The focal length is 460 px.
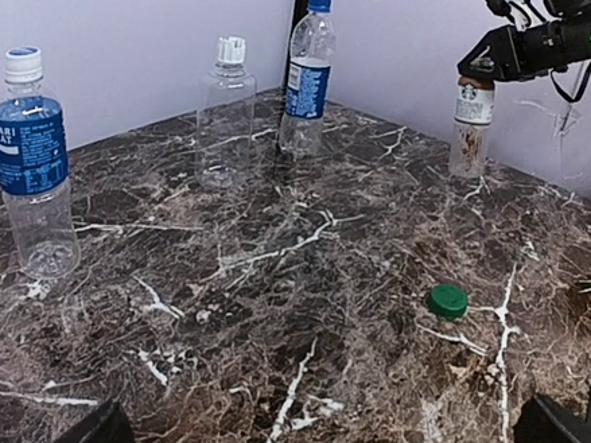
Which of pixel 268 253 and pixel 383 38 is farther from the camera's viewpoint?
pixel 383 38

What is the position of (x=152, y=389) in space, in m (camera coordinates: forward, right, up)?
(0.317, -0.106, -0.125)

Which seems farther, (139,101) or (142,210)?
(139,101)

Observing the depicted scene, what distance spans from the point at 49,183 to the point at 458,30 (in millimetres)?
765

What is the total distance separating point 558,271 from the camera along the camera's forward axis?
0.501m

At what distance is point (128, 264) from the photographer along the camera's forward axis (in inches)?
16.96

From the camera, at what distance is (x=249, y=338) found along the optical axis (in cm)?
37.6

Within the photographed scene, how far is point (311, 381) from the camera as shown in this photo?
13.58 inches

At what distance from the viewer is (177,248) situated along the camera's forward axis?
1.522ft

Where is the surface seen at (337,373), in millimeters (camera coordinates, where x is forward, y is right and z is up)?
(355, 32, -121)

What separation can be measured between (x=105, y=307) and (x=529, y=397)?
0.372 m

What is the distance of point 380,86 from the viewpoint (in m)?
0.942

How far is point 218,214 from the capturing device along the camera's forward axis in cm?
52.6

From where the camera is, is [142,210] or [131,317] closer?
[131,317]

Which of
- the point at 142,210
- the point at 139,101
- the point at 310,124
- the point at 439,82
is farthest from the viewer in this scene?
the point at 439,82

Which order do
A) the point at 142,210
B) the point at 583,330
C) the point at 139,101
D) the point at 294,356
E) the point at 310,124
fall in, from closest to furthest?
1. the point at 294,356
2. the point at 583,330
3. the point at 142,210
4. the point at 310,124
5. the point at 139,101

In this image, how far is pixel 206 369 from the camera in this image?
1.120 feet

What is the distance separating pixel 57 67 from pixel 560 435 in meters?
0.682

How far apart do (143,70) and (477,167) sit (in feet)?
1.801

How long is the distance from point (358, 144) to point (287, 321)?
0.431m

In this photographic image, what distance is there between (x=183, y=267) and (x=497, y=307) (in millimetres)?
318

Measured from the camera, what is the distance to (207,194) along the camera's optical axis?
55.8 centimetres

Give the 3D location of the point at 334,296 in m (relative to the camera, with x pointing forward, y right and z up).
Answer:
(0.431, 0.036, -0.071)
